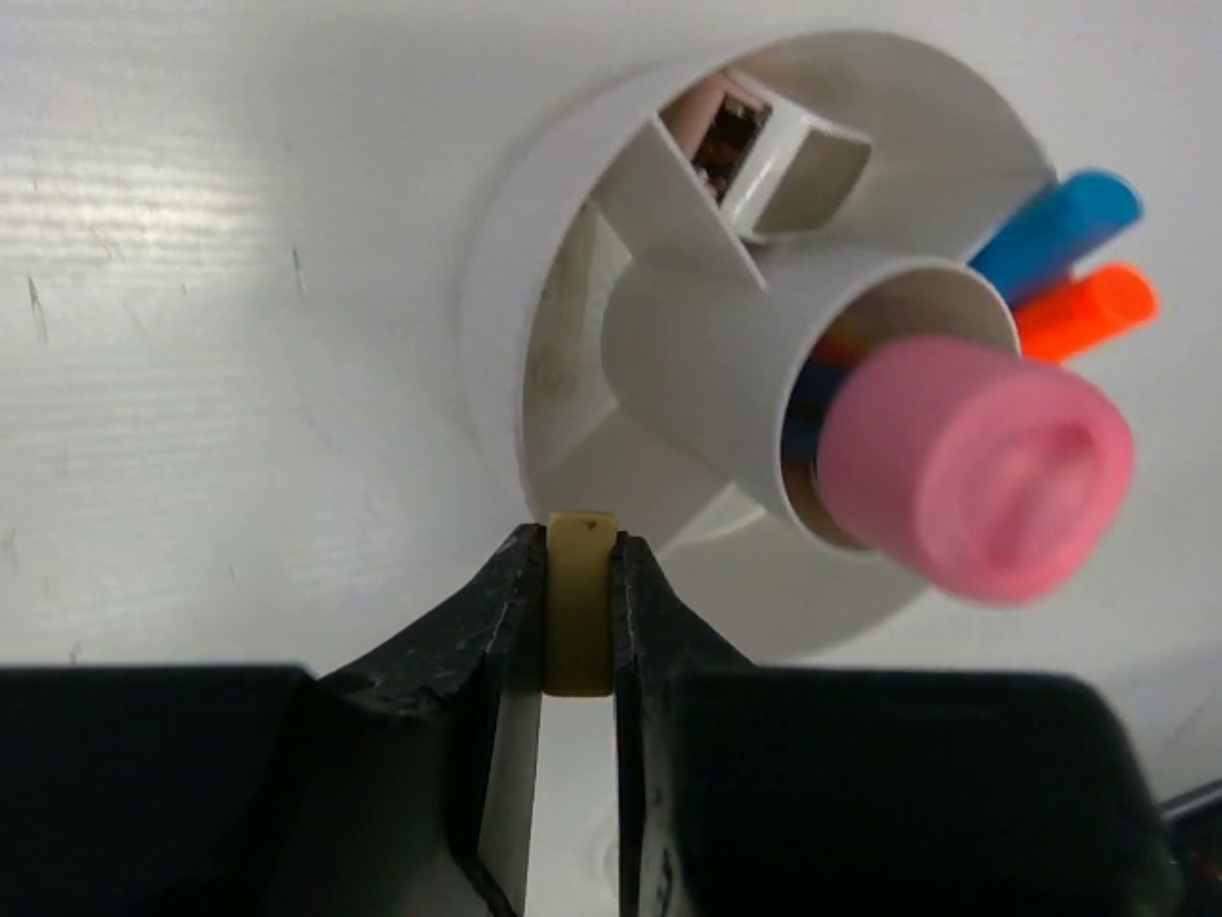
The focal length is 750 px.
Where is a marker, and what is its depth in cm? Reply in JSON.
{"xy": [1083, 211], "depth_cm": 16.0}
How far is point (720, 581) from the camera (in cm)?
22.8
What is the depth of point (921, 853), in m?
0.029
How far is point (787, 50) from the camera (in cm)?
14.4
